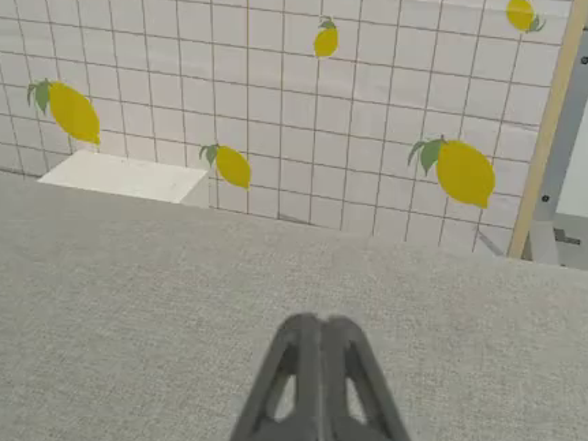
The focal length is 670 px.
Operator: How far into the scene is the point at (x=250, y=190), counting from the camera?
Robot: 102.9 cm or so.
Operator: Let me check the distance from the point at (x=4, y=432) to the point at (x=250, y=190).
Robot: Around 76.5 cm.
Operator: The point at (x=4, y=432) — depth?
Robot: The point at (x=4, y=432) sits about 27.8 cm away.
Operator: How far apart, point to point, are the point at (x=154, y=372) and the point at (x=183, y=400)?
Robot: That's roughly 2.4 cm.
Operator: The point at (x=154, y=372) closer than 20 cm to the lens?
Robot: nope
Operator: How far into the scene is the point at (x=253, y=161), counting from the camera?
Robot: I'd estimate 100.5 cm.
